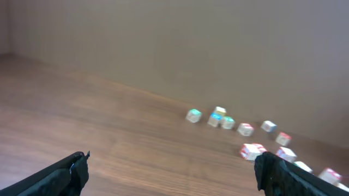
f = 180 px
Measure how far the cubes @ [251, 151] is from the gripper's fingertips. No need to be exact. My estimate: 16 in.
